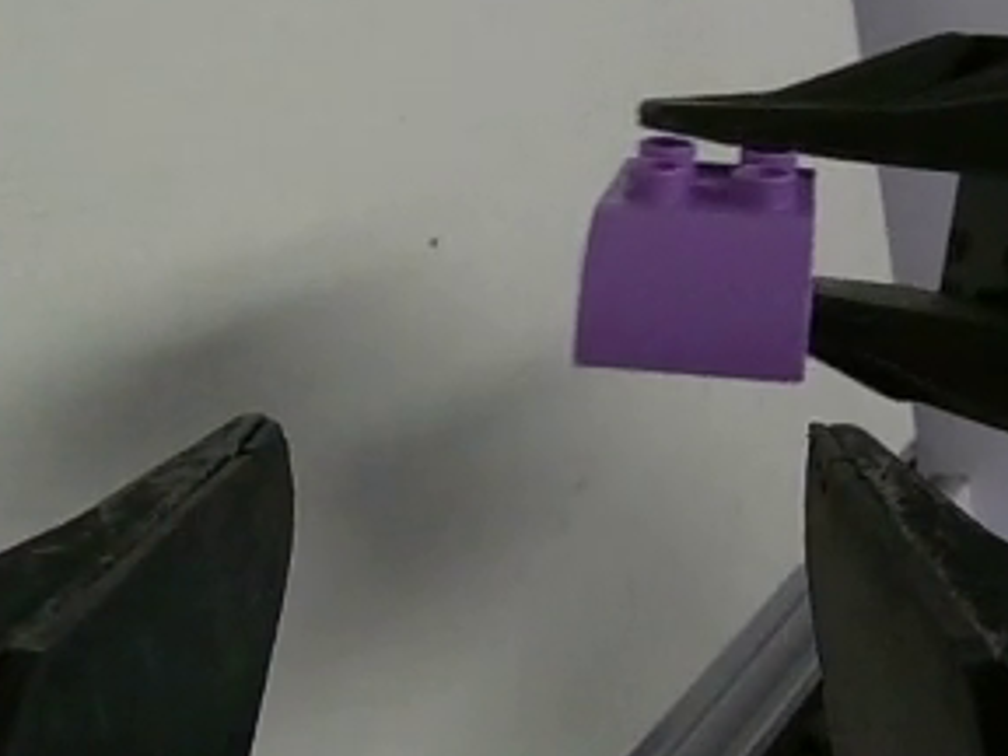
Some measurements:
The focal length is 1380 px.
Looking through the camera, the purple brick is about 189mm away.
The real-world width of the purple brick is close to 30mm.
